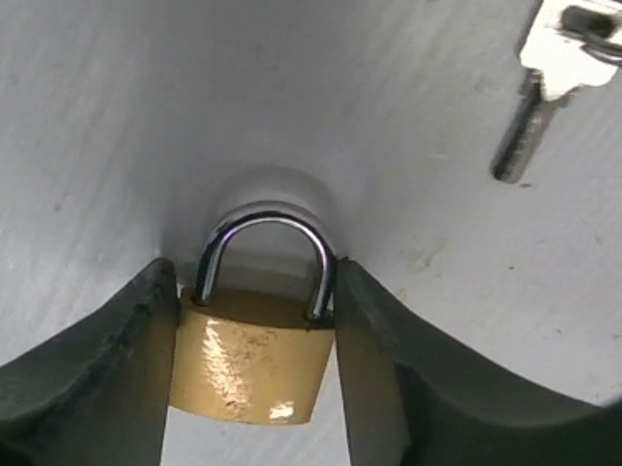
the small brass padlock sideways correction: 0.001 metres left
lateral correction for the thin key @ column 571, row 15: right
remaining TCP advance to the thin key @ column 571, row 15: 0.023 metres
